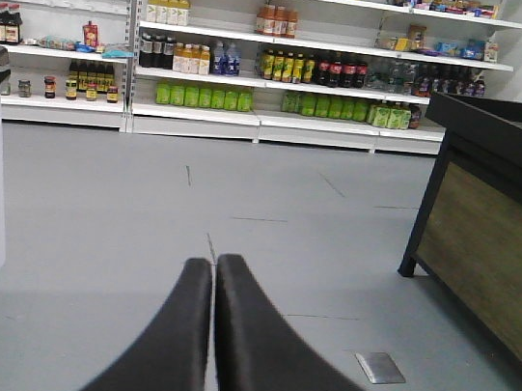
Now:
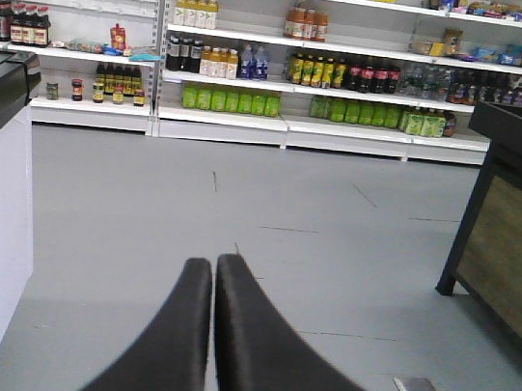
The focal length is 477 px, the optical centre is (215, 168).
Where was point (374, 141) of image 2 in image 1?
[344, 134]
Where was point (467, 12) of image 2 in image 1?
[430, 8]
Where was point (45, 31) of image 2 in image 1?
[17, 28]
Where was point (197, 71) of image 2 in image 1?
[170, 68]
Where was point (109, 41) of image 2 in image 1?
[82, 39]
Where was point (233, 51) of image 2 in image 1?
[206, 47]
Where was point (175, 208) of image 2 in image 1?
[149, 201]
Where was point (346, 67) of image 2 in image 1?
[316, 62]
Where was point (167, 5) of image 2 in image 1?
[139, 2]
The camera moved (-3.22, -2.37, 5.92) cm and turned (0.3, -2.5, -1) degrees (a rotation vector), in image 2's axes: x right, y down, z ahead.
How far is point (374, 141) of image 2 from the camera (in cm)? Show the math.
Match in image 1: (344, 134)
Lens distortion: small
With the camera's turn undone = (344, 134) rotated by (-0.3, 2.5, 1) degrees = (367, 139)
Shift in x = 367 - 374 = -7 px, too small to triangulate
Estimated depth ≈ 331.9 cm
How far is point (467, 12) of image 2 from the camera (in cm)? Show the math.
Match in image 1: (430, 8)
Lens distortion: small
With the camera's turn undone = (430, 8) rotated by (-0.3, 2.5, 1) degrees = (458, 11)
Shift in x = 458 - 467 = -9 px, too small to triangulate
Estimated depth ≈ 325.5 cm
